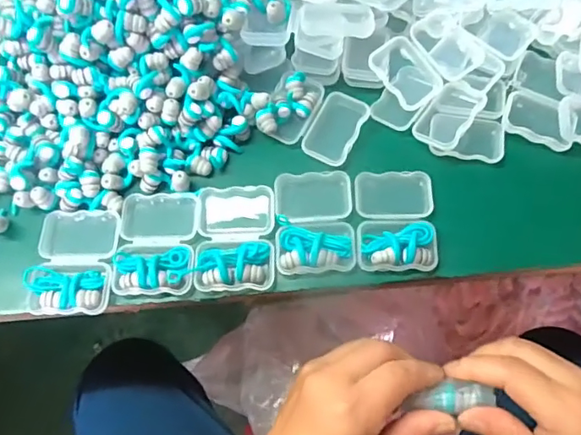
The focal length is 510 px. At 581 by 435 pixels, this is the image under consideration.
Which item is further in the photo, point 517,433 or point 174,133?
point 174,133

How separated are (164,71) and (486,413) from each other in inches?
12.35

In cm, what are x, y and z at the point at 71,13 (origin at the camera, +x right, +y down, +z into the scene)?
(-14.7, -13.7, 35.3)

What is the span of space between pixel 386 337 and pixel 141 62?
0.624 meters

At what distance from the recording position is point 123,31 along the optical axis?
364 mm

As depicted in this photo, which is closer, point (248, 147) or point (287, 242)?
point (287, 242)

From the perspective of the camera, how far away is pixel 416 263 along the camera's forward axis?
0.350 metres

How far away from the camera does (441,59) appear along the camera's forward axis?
1.349ft

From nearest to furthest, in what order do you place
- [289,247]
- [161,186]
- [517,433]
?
[517,433]
[289,247]
[161,186]

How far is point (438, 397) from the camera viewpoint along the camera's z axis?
11.57 inches

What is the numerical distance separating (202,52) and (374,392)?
26.9 centimetres

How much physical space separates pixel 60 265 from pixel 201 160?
12.5 cm

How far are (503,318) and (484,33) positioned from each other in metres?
0.632

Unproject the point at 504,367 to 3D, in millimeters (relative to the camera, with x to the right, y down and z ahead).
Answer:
(121, 85, 282)

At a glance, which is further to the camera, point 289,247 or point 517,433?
point 289,247

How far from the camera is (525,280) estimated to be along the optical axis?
3.033 feet

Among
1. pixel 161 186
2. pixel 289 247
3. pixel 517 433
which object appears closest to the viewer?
pixel 517 433

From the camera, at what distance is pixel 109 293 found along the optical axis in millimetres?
361

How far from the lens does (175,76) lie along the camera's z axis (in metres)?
0.385

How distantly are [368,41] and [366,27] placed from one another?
3.3 cm

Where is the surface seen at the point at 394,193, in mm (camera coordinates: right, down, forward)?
(78, -18, 376)

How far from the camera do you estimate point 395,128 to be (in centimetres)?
39.2

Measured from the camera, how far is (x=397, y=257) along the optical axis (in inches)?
13.71
